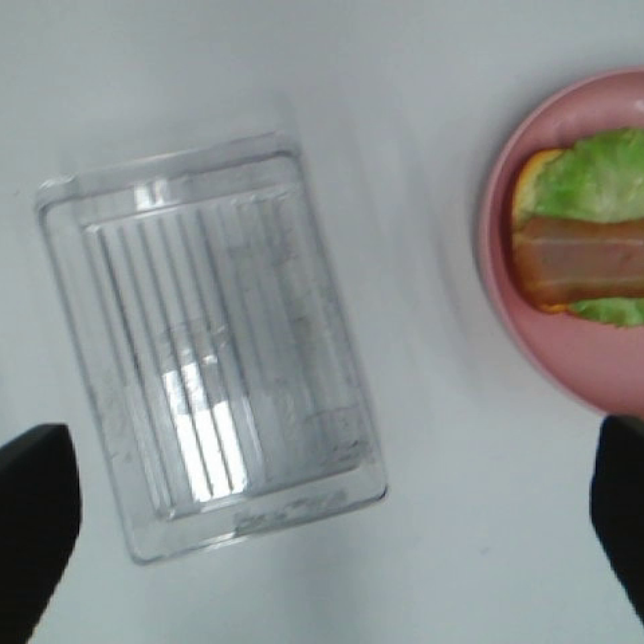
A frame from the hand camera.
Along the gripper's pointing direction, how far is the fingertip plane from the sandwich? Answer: about 25.3 centimeters
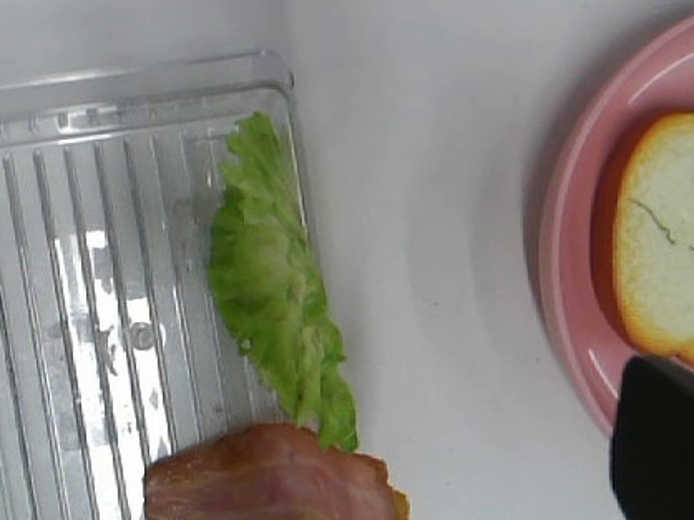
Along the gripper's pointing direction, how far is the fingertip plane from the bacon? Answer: about 15.2 centimeters
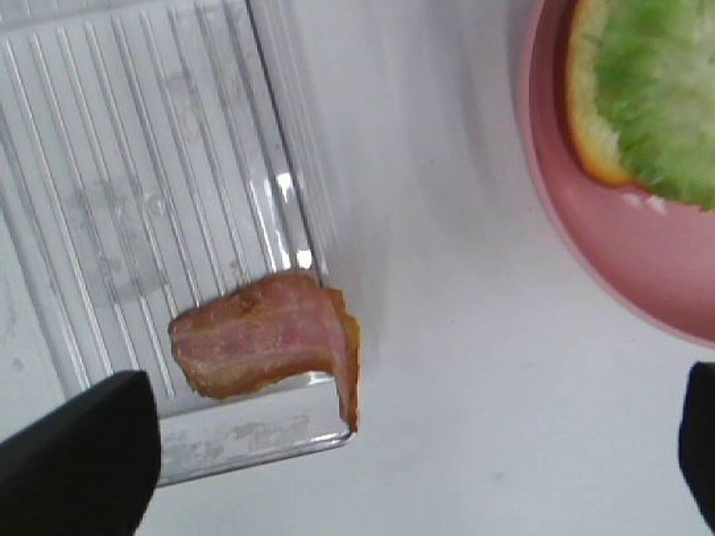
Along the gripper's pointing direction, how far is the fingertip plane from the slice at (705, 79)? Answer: about 15.1 centimeters
